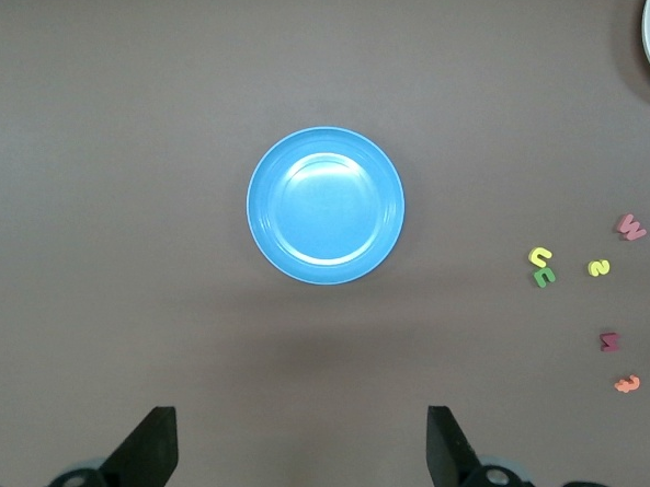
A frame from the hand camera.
Report the depth value at the spot at pixel x=634, y=257. Tell me briefly.

Roughly 556 mm from the viewpoint.

From this vantage point, how far off is the spot at pixel x=400, y=135? Answer in a sentence.

It's about 544 mm away.

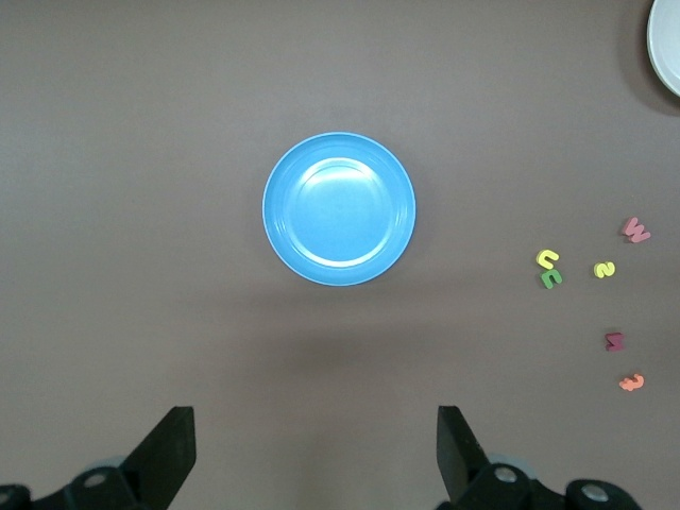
Report the depth value at the spot at pixel x=556, y=293. Tell me briefly.

Roughly 569 mm from the viewpoint.

From this vantage point, how far off is the spot at pixel x=483, y=301? Answer in a sentence.

It's about 571 mm away.

